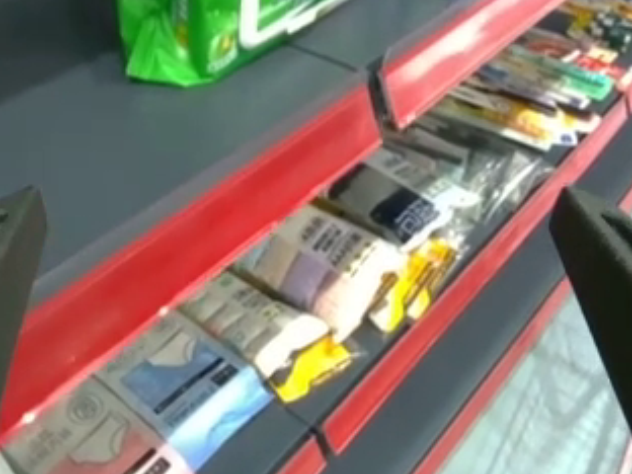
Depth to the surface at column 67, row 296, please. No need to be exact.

28 centimetres

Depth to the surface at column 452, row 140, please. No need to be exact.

101 centimetres

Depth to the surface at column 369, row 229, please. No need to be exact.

81 centimetres

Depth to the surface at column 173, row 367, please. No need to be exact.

70 centimetres

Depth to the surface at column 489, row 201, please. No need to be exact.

95 centimetres

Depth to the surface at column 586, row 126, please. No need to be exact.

113 centimetres

